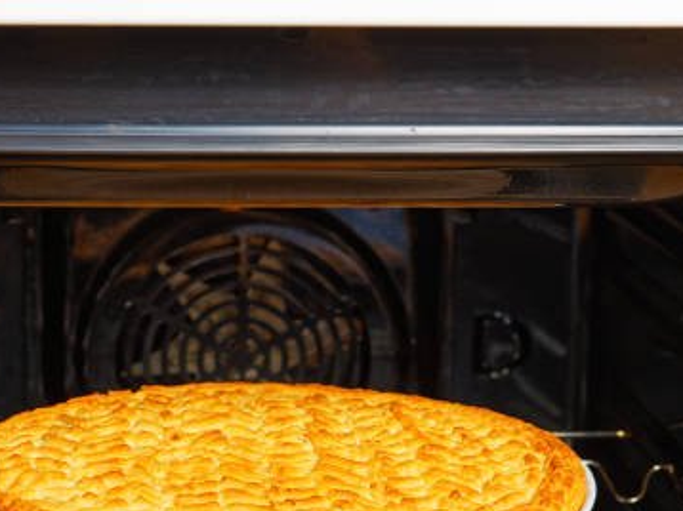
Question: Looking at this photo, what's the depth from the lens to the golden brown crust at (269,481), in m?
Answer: 1.063 m

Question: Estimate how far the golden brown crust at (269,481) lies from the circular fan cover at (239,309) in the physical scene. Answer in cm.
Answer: 20.4 cm

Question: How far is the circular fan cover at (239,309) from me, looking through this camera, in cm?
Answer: 124.9 cm

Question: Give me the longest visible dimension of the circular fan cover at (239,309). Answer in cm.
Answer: 16.2 cm

